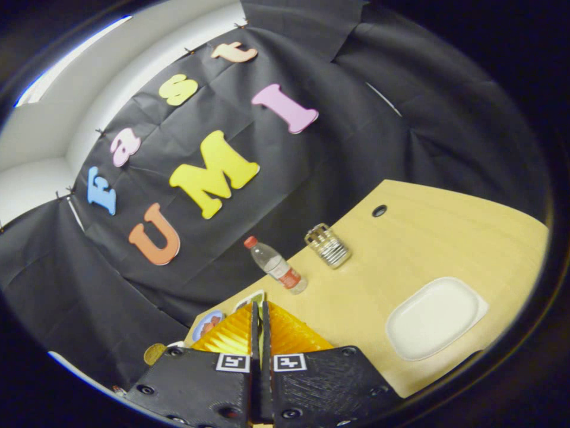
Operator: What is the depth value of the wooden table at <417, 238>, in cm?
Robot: roughly 35 centimetres
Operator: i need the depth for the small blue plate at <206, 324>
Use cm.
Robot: roughly 64 centimetres
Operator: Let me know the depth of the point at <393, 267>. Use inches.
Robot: roughly 14 inches
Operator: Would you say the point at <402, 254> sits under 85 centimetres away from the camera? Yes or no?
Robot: yes
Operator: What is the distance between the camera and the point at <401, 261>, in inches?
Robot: roughly 14 inches
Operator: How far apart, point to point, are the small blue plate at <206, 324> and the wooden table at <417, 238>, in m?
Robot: roughly 0.84 metres
